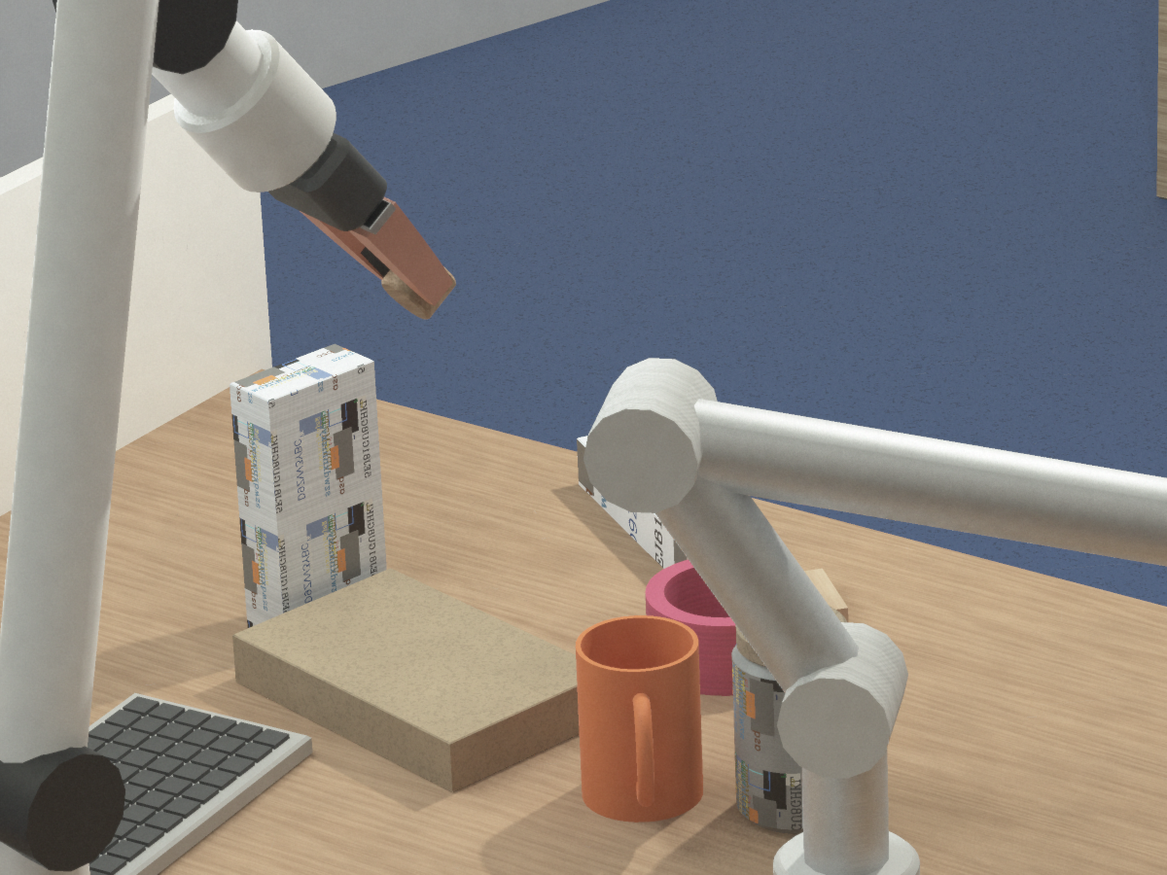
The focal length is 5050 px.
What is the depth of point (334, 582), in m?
3.182
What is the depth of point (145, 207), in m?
3.427
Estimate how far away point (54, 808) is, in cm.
262.4
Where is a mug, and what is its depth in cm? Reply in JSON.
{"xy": [639, 718], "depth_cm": 289.9}
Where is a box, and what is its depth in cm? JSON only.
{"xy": [415, 678], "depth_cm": 306.0}
